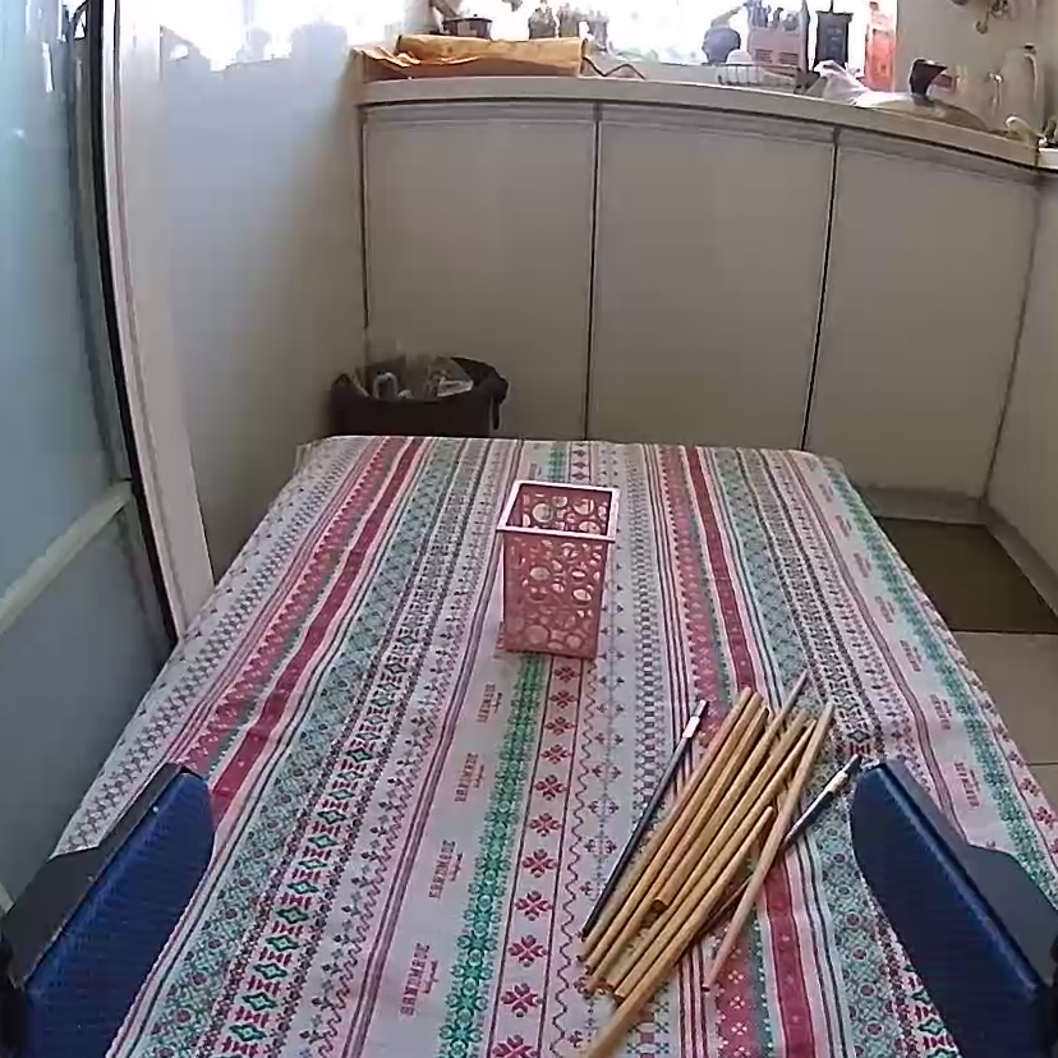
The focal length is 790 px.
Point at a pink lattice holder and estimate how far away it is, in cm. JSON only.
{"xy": [561, 598], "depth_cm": 53.1}
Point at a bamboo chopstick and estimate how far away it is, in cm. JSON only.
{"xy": [767, 858], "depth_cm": 37.9}
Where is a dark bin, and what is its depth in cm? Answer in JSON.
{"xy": [355, 413], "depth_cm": 116.4}
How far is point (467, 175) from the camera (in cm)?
120.4
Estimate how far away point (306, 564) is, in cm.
64.7
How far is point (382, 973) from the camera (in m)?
0.324
